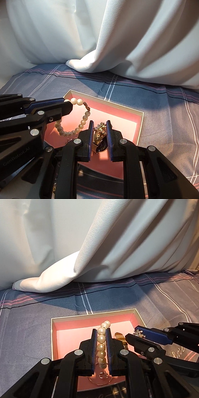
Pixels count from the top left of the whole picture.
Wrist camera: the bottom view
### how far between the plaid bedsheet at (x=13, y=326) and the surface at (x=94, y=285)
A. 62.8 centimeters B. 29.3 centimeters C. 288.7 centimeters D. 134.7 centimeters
B

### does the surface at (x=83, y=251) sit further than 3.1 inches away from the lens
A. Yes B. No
A

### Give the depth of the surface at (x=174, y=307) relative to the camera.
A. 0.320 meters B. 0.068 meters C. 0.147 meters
A

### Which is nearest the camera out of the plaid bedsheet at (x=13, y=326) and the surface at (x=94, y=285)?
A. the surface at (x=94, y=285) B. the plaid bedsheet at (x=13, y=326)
B

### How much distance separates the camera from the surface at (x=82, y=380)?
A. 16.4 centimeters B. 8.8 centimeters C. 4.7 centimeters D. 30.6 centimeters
A

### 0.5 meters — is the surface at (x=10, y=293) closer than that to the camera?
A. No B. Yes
B

